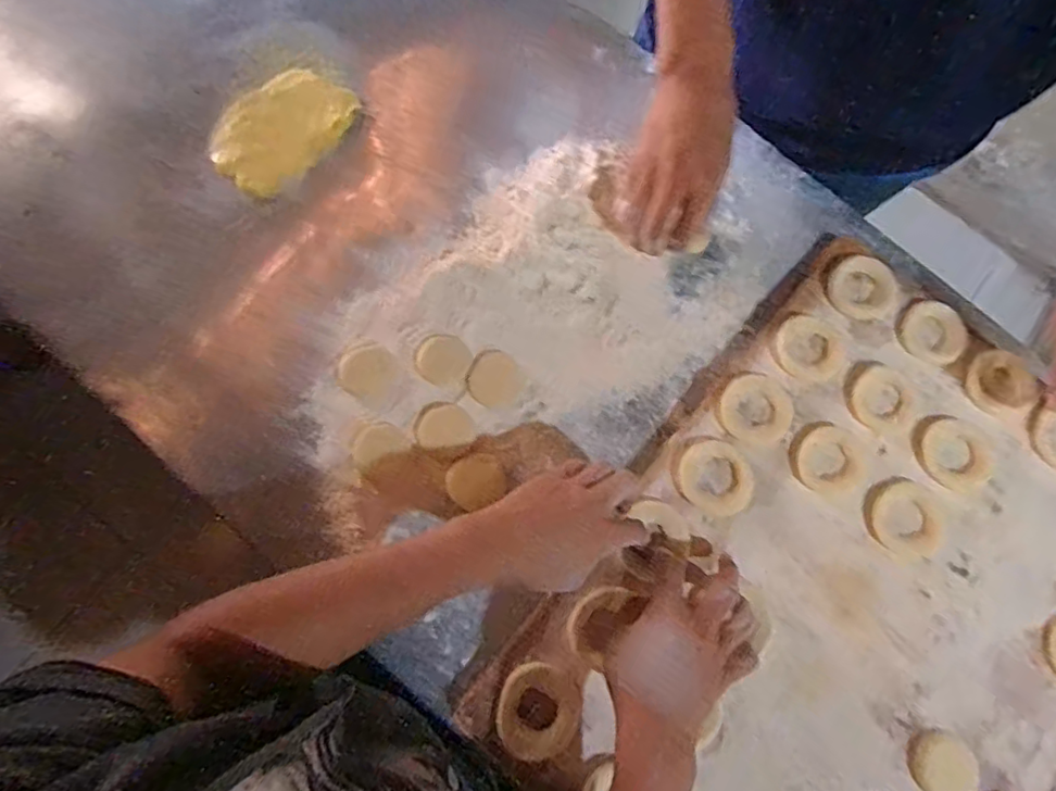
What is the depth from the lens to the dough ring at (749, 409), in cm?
57.4
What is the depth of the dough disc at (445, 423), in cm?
56.8
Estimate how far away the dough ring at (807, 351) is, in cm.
59.6
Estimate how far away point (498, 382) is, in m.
0.580
